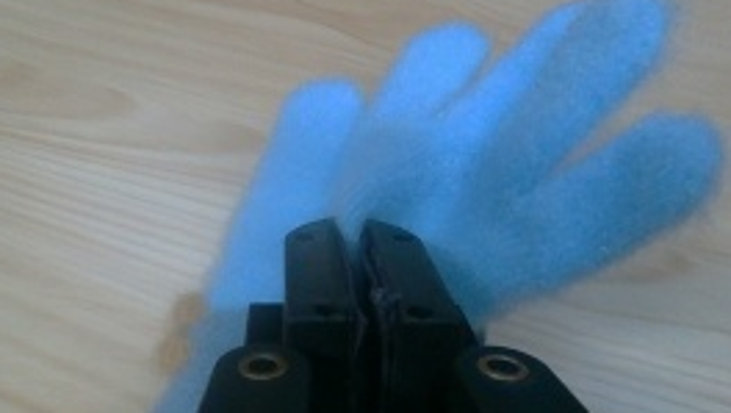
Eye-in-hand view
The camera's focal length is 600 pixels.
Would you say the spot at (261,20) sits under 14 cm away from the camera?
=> no
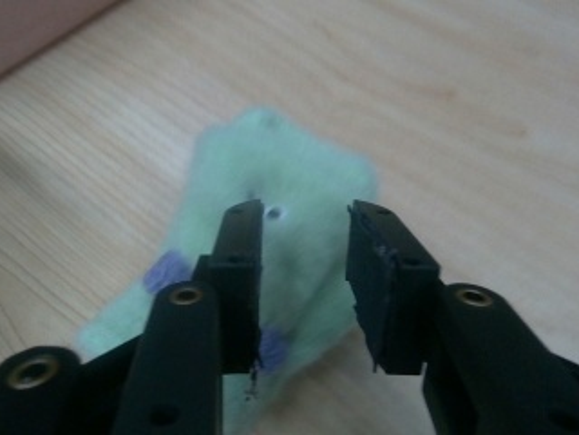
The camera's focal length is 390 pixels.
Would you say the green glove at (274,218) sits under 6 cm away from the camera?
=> no
